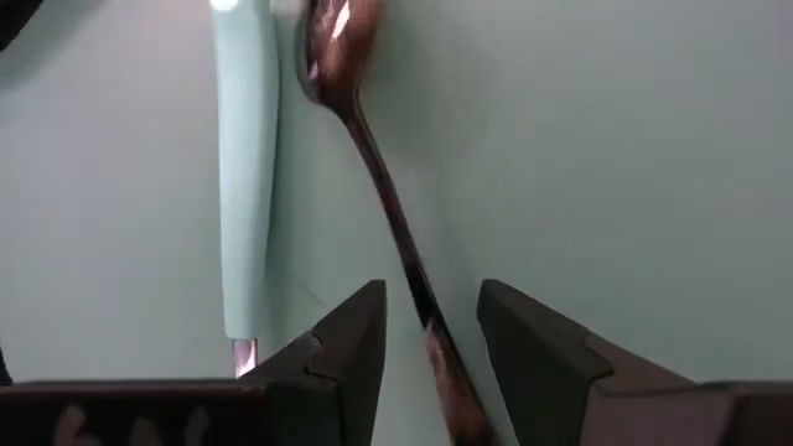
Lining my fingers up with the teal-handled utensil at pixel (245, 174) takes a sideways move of 0.055 m to the left.
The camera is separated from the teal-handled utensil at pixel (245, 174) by 0.117 m.
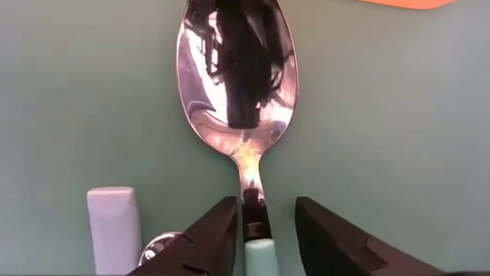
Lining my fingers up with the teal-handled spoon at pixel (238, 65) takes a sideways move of 0.013 m to the left.
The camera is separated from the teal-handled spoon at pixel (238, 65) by 0.093 m.
